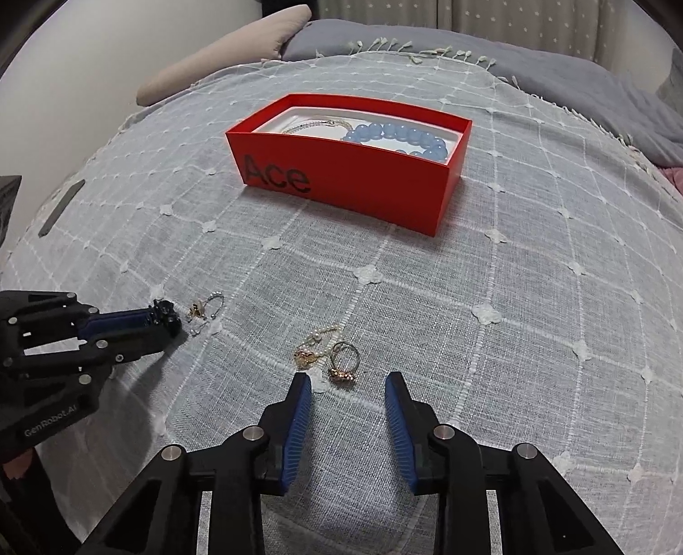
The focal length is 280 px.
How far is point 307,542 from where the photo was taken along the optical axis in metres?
0.083

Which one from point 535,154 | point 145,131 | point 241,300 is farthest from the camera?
point 145,131

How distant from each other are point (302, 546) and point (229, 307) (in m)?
0.142

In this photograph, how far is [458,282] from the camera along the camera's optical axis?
15.9cm

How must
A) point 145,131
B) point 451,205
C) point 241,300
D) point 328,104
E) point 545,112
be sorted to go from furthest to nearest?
point 145,131
point 545,112
point 328,104
point 451,205
point 241,300

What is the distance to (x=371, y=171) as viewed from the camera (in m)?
0.168

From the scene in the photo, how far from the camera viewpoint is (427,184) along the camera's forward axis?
0.505 ft

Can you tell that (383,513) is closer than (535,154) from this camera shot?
Yes

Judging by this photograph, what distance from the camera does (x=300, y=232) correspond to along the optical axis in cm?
19.8

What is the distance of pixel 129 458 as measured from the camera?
4.23 inches

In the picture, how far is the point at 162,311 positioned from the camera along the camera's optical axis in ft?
0.491

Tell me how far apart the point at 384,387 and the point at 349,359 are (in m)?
0.023

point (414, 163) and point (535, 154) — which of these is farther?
point (535, 154)

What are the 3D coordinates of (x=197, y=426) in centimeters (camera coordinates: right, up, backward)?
(-7.9, -7.8, -12.1)

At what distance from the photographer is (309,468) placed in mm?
106

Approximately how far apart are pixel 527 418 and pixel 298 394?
0.115m

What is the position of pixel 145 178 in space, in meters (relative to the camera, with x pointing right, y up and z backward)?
(-0.276, 0.148, -0.309)

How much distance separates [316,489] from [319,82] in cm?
60.0

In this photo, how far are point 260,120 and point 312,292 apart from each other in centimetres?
17.6

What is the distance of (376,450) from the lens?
0.109 metres

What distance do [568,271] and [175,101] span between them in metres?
0.912

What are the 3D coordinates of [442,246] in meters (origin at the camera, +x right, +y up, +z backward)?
(0.067, 0.022, -0.178)

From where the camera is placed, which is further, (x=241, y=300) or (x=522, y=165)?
(x=522, y=165)
